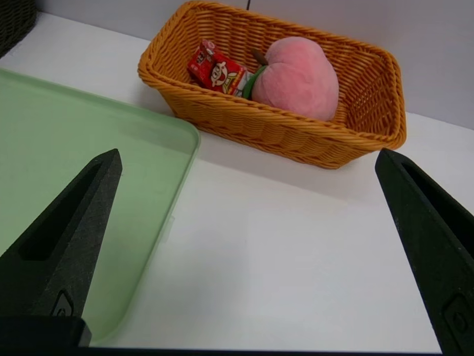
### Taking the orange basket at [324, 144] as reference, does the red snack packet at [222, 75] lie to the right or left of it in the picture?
left

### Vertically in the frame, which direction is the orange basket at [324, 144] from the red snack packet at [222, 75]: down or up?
down

